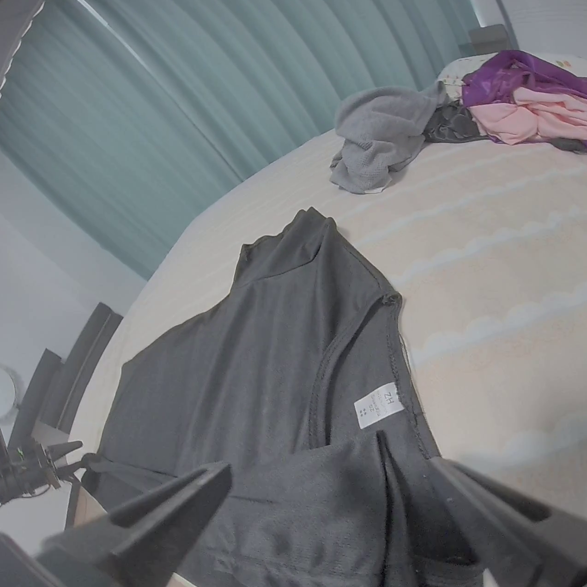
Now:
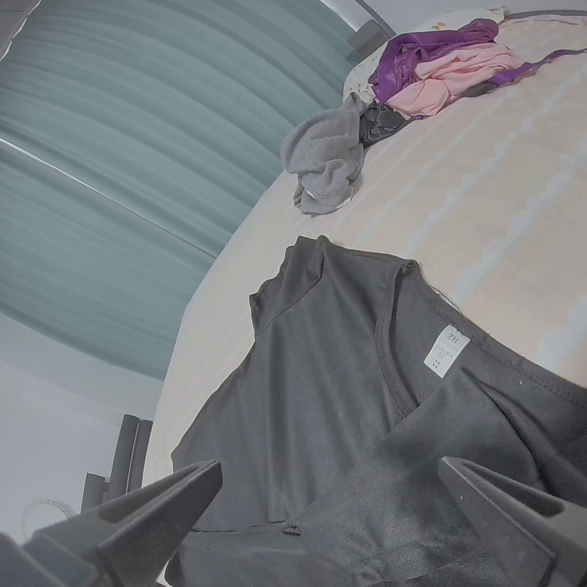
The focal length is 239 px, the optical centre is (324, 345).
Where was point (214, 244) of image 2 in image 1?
[246, 166]
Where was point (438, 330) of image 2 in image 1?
[382, 381]
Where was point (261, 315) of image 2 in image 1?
[246, 269]
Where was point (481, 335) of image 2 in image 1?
[416, 410]
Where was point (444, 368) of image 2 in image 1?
[366, 421]
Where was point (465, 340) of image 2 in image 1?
[399, 407]
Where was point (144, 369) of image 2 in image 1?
[133, 264]
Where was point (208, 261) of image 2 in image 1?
[233, 181]
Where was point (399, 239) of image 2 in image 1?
[401, 261]
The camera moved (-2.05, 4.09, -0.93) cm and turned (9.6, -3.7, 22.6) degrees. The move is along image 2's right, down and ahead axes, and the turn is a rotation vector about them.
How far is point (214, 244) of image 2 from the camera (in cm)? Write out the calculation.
Same point in image 1: (246, 166)
Lens distortion: too large to triangulate
Estimated depth ≈ 149.0 cm
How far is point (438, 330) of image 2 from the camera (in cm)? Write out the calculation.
Same point in image 1: (382, 381)
Lens distortion: too large to triangulate
Estimated depth ≈ 15.8 cm
